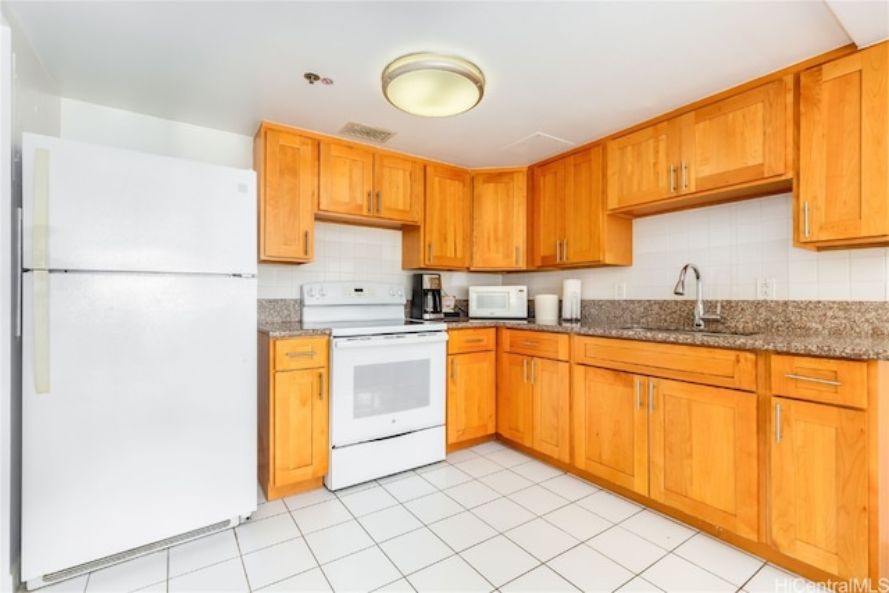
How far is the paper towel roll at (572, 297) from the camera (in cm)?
309.0
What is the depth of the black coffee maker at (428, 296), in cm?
324.0
